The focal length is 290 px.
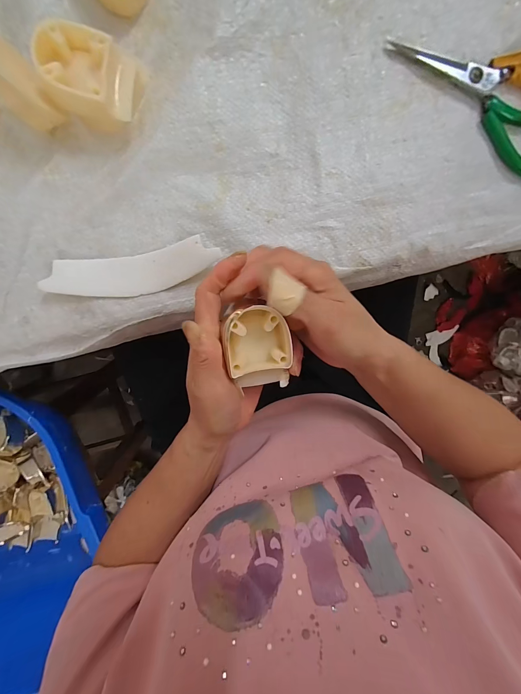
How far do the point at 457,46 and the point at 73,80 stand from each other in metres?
0.308

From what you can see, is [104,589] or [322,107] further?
[322,107]

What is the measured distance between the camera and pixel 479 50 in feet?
0.802

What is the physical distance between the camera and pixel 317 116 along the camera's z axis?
0.248 m

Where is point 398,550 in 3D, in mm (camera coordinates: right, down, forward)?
(85, 127, 176)

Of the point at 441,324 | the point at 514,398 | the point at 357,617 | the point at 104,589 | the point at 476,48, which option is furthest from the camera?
the point at 441,324

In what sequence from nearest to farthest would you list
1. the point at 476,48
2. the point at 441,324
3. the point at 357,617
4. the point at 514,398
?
the point at 357,617 < the point at 476,48 < the point at 514,398 < the point at 441,324

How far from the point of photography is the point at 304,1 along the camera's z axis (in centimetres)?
23.6

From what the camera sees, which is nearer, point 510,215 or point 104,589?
point 104,589

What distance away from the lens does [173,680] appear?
0.483ft

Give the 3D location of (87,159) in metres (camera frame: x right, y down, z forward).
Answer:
(-0.147, -0.159, 0.244)

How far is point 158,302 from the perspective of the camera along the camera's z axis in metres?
0.266

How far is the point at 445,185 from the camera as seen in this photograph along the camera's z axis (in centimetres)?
26.0

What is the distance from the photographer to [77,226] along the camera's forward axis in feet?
0.821

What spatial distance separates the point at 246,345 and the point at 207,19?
10.19 inches

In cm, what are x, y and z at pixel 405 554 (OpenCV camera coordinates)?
(8.9, 12.7, 17.4)

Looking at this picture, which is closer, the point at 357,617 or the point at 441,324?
the point at 357,617

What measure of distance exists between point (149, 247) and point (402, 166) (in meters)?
0.236

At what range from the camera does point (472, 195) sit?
26.3cm

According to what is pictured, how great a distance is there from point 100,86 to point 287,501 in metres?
0.330

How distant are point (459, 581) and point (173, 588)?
0.173 m

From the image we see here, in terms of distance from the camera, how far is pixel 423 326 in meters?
1.013

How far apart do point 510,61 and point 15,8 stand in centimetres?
39.4
